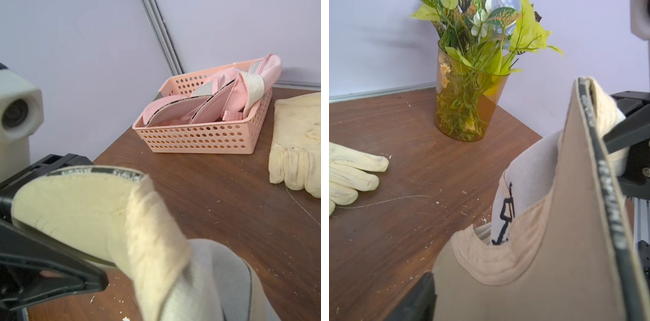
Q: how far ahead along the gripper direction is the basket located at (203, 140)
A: 37.2 centimeters
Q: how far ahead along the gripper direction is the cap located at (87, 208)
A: 2.4 centimeters
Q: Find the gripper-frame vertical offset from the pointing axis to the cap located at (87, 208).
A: 3.4 centimeters up
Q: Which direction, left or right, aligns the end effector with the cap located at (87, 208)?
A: left
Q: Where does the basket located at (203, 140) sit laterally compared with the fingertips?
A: 2.7 centimeters to the right
